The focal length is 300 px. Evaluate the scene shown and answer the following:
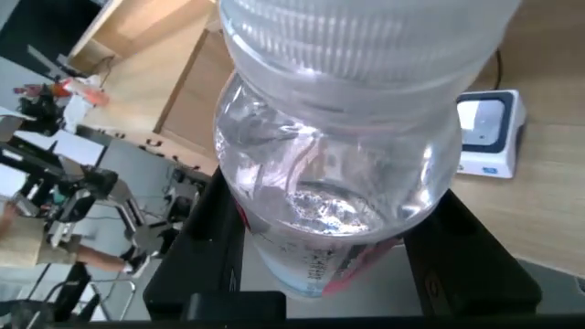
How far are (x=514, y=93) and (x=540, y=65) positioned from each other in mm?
108

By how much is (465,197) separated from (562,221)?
0.114 meters

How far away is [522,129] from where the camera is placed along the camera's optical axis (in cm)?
44.1

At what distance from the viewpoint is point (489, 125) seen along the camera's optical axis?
16.36 inches

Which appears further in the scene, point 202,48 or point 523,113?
point 202,48

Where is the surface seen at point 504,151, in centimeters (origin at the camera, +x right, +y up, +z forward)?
(28.1, 1.5, 38.7)

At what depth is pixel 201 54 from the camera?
0.808 meters

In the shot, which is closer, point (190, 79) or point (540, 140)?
point (540, 140)

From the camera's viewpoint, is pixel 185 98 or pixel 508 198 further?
pixel 185 98

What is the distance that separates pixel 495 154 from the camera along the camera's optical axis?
394 mm

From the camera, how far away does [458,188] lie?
1.532 feet

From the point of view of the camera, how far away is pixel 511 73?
1.584 feet

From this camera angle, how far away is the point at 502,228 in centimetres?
41.2

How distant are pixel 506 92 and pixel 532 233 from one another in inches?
7.63

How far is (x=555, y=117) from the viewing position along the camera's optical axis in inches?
16.50

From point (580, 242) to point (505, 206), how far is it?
0.278 feet

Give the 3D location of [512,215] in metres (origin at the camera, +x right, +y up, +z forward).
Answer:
(0.309, -0.073, 0.410)

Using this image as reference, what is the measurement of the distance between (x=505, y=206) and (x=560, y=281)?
106mm

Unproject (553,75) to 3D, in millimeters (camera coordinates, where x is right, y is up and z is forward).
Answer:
(394, 130, 440)

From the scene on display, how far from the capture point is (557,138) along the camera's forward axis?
1.342ft

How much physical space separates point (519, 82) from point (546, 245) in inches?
9.99
